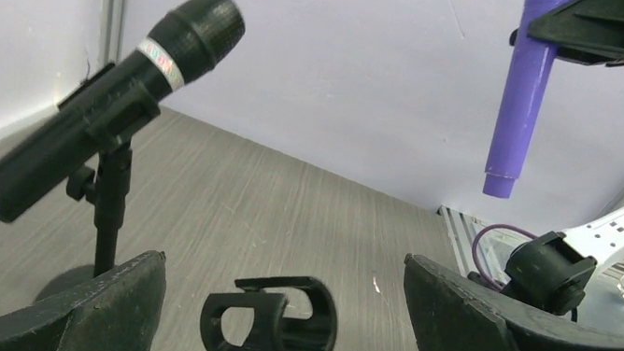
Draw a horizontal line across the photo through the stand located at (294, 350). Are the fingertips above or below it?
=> Above.
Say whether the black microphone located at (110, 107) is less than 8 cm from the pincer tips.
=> Nope.
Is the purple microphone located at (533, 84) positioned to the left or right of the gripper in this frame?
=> Right.
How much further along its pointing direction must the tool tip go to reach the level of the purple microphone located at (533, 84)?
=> 23 cm.
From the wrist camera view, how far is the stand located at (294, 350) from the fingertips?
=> 4 cm.
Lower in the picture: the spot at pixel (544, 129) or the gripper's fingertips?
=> The gripper's fingertips.
